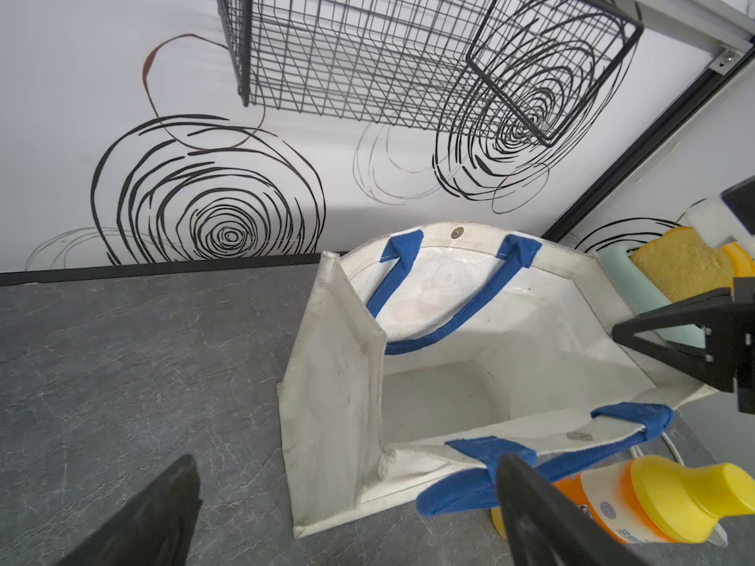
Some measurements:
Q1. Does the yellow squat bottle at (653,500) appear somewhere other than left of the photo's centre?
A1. Yes

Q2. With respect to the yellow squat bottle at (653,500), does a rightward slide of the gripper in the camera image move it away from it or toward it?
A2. Toward it

